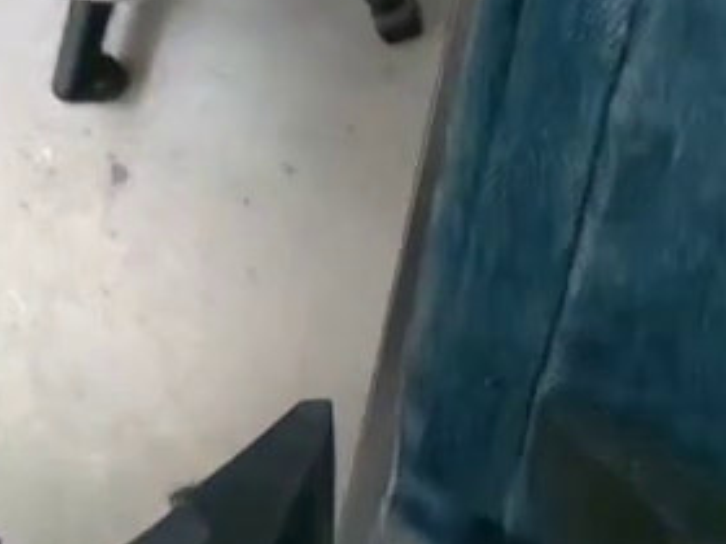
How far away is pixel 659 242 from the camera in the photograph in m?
0.095

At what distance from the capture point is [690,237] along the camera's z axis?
9.5 centimetres

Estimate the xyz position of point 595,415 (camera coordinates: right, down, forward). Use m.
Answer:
(0.027, 0.017, 0.096)

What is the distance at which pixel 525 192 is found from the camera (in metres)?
0.100

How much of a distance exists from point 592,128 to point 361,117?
3.056 feet

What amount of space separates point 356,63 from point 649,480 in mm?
963

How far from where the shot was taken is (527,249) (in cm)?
10.1

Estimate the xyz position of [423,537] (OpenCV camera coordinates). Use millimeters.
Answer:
(9, 38, 118)

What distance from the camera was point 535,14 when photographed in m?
0.097

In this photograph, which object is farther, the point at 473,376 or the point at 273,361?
the point at 273,361

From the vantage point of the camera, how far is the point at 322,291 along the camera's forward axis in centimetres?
105.3

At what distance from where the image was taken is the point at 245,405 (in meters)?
1.100

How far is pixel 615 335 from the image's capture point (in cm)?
9.9

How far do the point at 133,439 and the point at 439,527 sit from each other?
1102 millimetres

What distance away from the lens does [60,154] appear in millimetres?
1116

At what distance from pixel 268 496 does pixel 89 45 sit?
1039 millimetres

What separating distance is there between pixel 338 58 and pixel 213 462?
55.0 cm

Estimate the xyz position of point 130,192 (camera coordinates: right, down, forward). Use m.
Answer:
(-0.302, -0.102, 1.099)

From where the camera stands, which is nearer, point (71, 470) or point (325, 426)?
point (325, 426)

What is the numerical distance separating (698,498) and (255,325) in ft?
3.357

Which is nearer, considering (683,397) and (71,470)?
(683,397)
